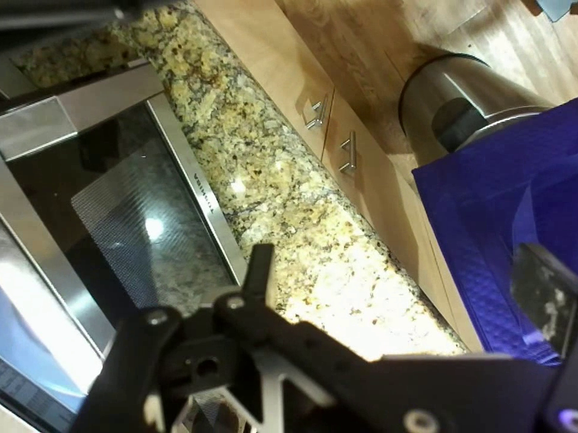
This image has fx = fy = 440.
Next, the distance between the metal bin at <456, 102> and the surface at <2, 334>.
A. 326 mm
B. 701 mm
B
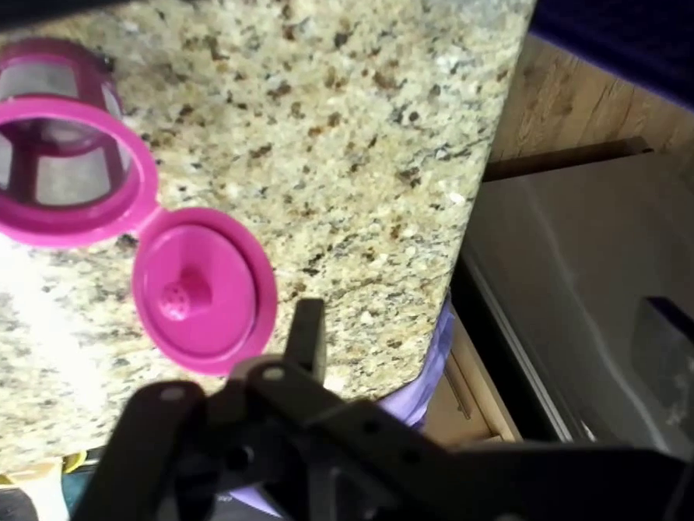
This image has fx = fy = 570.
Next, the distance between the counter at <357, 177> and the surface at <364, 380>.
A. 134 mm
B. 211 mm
B
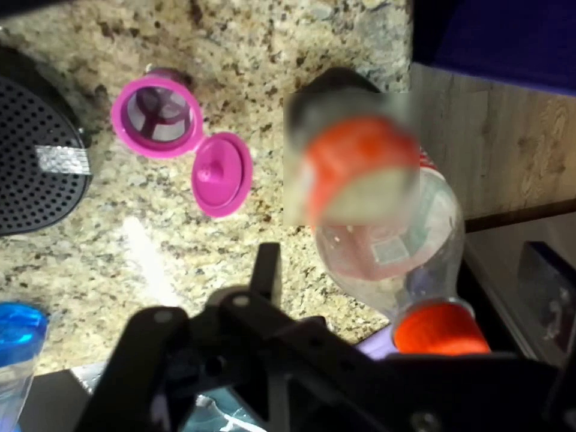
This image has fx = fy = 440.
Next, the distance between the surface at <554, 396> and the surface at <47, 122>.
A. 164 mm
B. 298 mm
B
